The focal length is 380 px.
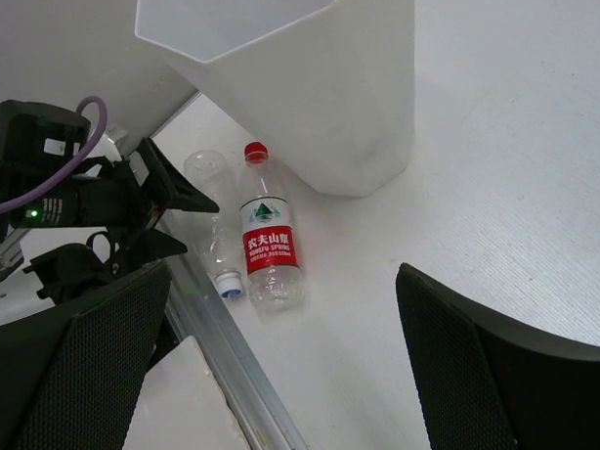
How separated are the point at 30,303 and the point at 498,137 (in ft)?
1.84

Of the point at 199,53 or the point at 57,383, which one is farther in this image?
the point at 199,53

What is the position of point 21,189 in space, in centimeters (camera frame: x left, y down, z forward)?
(24.8, -3.2, 33.5)

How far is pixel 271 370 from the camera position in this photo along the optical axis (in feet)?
1.48

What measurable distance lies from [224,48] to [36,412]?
0.38 meters

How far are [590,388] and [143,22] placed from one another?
1.112ft

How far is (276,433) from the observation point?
425 millimetres

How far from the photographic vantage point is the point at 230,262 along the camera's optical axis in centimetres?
52.7

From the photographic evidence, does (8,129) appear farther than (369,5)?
Yes

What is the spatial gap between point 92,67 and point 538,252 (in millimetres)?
688

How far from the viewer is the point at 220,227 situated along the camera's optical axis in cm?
55.4

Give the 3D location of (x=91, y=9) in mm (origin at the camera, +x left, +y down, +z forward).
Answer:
(308, -318, 560)

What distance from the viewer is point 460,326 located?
0.09 metres

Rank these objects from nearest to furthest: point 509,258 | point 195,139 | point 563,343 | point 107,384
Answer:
point 563,343
point 107,384
point 509,258
point 195,139

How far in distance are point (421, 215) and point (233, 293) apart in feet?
0.84

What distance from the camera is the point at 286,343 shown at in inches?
17.93

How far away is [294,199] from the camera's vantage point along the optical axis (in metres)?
0.52

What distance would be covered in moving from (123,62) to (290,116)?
1.588ft

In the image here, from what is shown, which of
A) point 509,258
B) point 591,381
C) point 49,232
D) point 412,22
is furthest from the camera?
point 49,232

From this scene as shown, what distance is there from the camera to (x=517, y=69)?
1.539 feet

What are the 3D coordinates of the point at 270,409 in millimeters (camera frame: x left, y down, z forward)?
(35, 213, 438)

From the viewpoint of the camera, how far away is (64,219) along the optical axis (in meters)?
0.37

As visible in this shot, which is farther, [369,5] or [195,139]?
[195,139]
